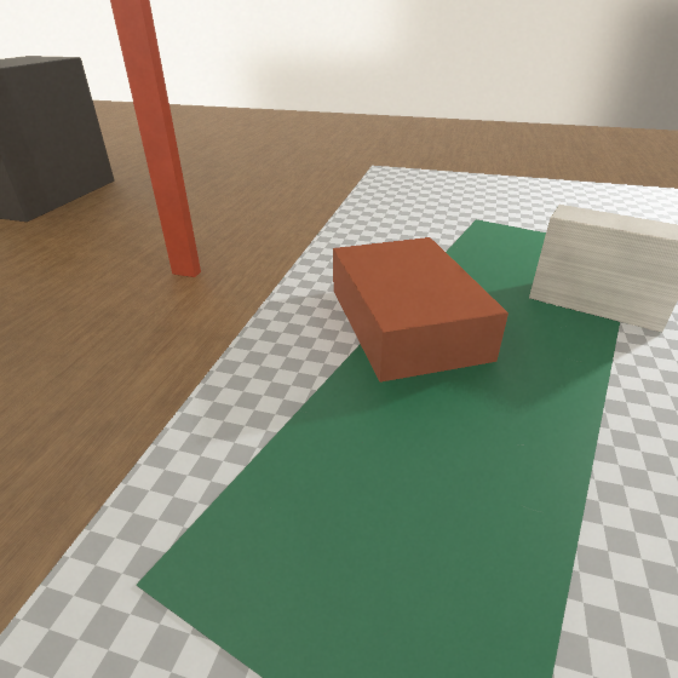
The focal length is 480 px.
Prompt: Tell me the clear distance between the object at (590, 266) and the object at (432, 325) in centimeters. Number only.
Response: 10

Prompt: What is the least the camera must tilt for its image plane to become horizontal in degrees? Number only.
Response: 55

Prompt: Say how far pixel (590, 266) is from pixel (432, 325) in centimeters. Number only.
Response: 21

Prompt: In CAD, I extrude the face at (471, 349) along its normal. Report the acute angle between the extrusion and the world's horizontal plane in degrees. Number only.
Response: 0

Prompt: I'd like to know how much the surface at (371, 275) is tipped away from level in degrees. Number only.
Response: 0

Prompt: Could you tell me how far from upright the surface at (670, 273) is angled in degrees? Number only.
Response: 0

